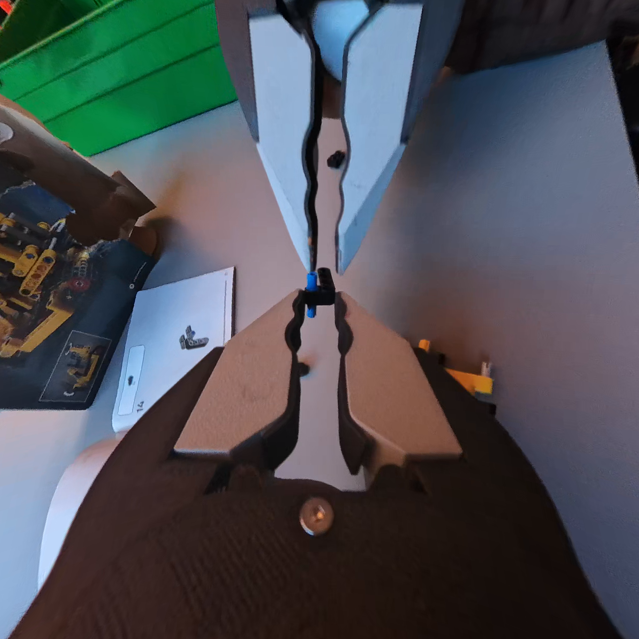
Question: Depth-wise, which is further back, the spot at 178,617 or the spot at 624,133?
Answer: The spot at 624,133

Question: Find the real distance, not the image one, between the spot at 494,103 and the spot at 34,60. Measure in millimetres.
Answer: 408 mm

Question: Of the two, the spot at 494,103 and the spot at 34,60, which is closest to the camera?
Answer: The spot at 494,103

